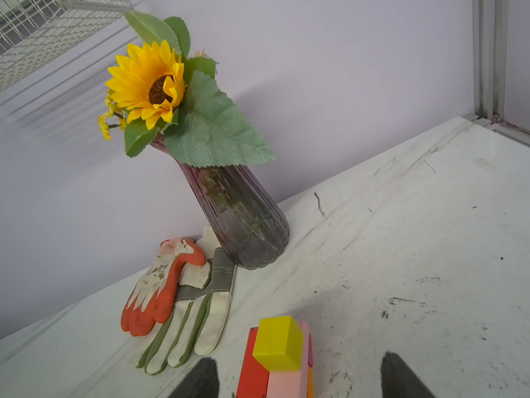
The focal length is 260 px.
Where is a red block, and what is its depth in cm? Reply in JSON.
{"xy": [255, 375], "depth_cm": 22.5}
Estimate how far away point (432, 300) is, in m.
0.25
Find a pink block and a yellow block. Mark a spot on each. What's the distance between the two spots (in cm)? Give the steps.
Pink block: pixel (288, 383), depth ≈ 20.8 cm
Yellow block: pixel (278, 348), depth ≈ 19.9 cm
Offset in the image plane ≈ 3.2 cm
Depth offset = 20.8 - 19.9 = 0.9 cm
Distance = sqrt(offset in the image plane^2 + depth offset^2) = sqrt(3.2^2 + 0.9^2) = 3.3 cm
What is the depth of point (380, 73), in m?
0.42
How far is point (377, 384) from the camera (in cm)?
22.3
